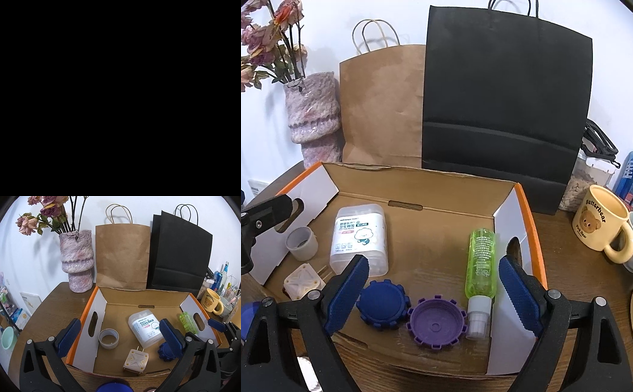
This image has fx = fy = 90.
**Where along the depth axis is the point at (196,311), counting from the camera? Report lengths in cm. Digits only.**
21.5

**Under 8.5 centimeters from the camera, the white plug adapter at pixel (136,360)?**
no

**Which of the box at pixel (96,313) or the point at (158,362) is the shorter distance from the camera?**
point at (158,362)

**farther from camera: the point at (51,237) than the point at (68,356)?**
yes

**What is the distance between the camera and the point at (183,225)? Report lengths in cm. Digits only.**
18.9

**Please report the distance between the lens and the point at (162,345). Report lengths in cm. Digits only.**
16.8

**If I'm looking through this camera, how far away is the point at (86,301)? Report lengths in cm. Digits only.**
31.3

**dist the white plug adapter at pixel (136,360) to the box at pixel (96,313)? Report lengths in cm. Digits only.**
14.2

